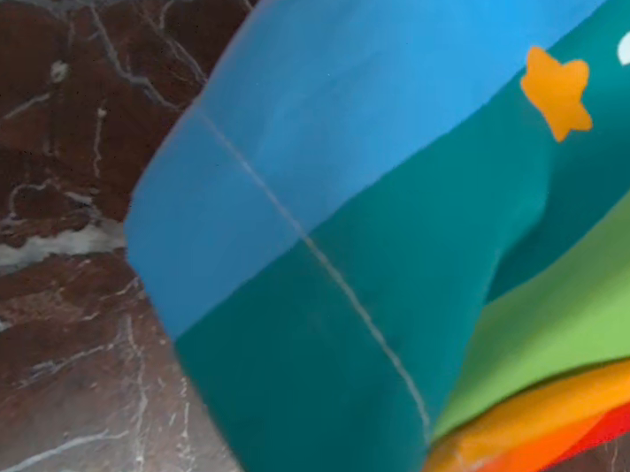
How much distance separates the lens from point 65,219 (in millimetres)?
148

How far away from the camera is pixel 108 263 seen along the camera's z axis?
0.153 metres

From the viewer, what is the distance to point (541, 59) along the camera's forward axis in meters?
0.139

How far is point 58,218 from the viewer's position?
0.147 meters

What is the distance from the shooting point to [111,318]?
0.155 meters

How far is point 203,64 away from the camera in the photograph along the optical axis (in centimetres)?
16.0

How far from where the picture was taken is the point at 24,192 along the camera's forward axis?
14.3 cm

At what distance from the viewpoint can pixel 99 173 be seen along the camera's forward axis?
150 millimetres

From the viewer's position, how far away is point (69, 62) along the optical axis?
5.71 inches
